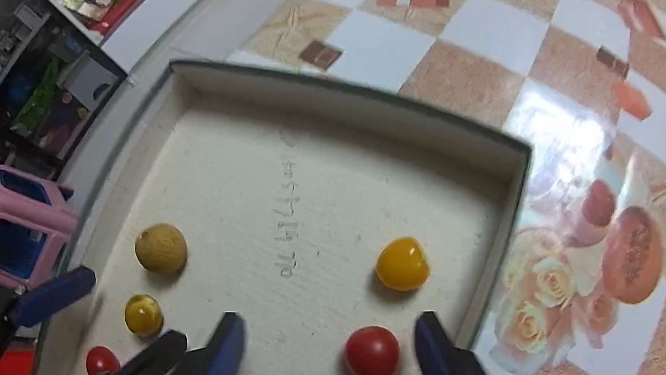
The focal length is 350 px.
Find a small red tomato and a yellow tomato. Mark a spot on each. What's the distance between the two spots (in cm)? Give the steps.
Small red tomato: at (372, 349), depth: about 12.7 cm
Yellow tomato: at (403, 268), depth: about 13.2 cm
Offset in the image plane: about 3.3 cm
Depth offset = 13.2 - 12.7 = 0.5 cm
Straight-line distance = sqrt(offset in the image plane^2 + depth offset^2) = sqrt(3.3^2 + 0.5^2) = 3.3 cm
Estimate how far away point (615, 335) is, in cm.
11.5
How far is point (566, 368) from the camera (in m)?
0.119
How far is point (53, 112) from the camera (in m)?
0.961
